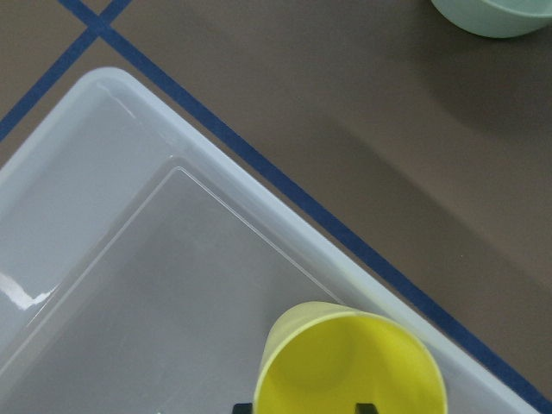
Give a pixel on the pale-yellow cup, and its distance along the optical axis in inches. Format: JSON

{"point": [345, 372], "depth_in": 9}

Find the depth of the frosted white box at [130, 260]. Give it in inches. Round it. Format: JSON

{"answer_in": 10}

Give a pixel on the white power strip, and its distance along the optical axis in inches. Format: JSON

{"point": null, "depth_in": null}

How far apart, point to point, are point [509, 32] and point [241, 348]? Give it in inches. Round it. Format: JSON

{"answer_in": 10}

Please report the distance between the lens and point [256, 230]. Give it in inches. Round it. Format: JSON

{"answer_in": 10}

